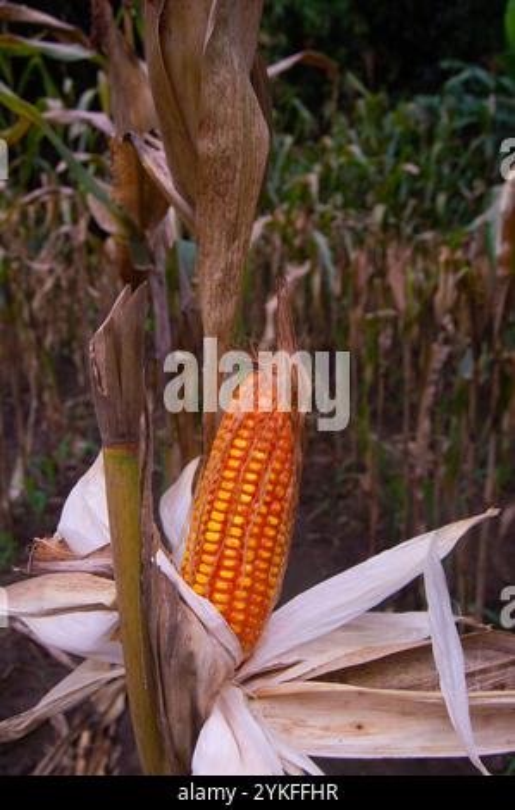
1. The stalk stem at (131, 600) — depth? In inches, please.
24.9 inches.
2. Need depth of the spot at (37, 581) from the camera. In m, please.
0.712 meters.
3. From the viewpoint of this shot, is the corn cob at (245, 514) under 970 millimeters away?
Yes.
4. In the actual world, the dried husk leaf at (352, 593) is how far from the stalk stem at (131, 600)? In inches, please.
5.8 inches.
